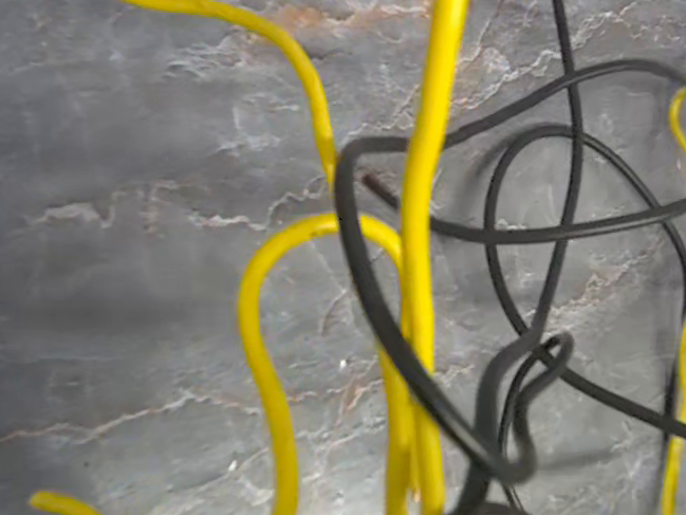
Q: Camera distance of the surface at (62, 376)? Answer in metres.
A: About 0.150 m.
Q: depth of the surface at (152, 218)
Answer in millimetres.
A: The camera is 159 mm from the surface at (152, 218).
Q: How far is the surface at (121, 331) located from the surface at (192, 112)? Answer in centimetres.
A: My estimate is 4.7 cm.
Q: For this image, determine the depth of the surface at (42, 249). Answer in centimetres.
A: Somewhere near 14.9 cm.
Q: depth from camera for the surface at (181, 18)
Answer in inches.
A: The depth is 6.4 in.
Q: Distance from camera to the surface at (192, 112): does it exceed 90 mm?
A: Yes.
